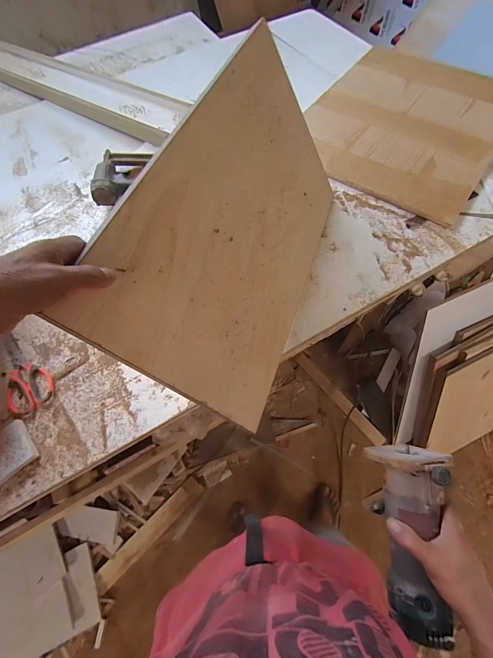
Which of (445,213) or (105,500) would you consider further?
(105,500)

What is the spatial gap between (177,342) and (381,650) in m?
0.345

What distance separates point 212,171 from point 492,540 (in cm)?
154.6

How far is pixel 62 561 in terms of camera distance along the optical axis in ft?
3.309

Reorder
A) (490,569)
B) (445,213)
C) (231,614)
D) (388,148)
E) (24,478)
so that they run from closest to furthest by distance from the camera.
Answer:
(231,614) < (24,478) < (445,213) < (388,148) < (490,569)

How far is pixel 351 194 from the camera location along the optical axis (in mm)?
738

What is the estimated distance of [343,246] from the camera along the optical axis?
671 mm

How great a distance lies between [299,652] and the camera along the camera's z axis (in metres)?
0.224

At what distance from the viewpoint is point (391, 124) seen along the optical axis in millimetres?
825

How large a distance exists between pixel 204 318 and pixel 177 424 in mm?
348

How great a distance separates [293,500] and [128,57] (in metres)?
1.834

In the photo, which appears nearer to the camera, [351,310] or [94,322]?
[94,322]

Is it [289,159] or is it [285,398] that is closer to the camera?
[289,159]

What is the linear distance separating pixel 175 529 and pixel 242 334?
104.0 cm

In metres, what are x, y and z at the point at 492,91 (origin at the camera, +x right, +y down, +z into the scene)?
(0.715, -0.687, 0.845)

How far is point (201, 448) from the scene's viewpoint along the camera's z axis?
1.185 m

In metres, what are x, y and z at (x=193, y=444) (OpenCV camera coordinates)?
(-0.216, 0.470, 1.183)

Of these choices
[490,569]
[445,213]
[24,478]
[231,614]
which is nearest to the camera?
[231,614]

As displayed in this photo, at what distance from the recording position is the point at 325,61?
3.285ft

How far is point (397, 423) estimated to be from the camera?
1.108 meters

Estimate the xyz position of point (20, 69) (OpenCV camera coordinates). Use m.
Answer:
(-0.834, -0.956, 1.073)

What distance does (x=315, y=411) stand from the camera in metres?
1.263

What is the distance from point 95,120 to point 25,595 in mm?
1561
